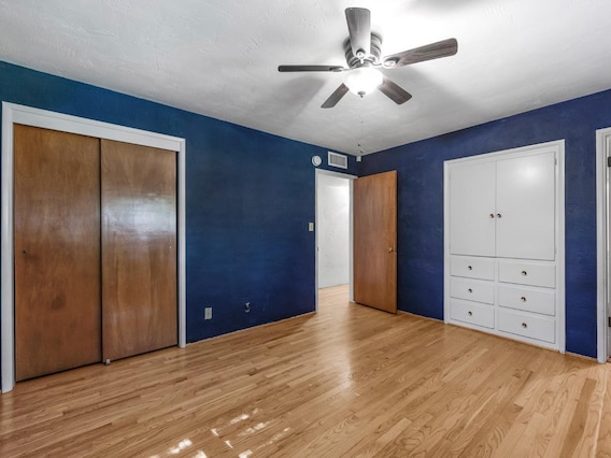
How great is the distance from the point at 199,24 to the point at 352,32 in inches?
37.0

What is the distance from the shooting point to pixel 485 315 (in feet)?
10.8

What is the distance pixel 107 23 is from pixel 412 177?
11.8 feet

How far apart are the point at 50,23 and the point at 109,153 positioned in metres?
1.03

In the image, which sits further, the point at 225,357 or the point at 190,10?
the point at 225,357

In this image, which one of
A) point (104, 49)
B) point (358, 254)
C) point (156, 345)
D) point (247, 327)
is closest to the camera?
point (104, 49)

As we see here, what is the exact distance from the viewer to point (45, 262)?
2.31 m

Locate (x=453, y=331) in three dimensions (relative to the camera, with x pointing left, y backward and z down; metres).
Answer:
(-1.76, -3.33, 1.22)

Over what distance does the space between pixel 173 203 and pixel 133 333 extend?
1.30 metres

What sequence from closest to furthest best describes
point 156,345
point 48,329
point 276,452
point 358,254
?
1. point 276,452
2. point 48,329
3. point 156,345
4. point 358,254

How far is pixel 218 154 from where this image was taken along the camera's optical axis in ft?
10.5

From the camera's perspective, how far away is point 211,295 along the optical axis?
314 centimetres

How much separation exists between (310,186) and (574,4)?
2.98 m

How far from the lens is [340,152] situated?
175 inches

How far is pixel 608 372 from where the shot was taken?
7.71ft

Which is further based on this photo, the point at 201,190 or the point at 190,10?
the point at 201,190

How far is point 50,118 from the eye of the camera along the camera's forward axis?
2304mm

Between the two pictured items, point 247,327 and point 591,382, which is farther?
point 247,327

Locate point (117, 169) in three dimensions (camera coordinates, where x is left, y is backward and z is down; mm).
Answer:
(1713, -2612, -545)

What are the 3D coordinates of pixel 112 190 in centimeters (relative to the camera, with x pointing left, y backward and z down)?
(174, -258, -34)

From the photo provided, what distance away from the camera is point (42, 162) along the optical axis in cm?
230

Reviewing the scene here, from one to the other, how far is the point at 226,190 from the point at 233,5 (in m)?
1.94

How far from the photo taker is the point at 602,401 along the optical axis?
195 cm
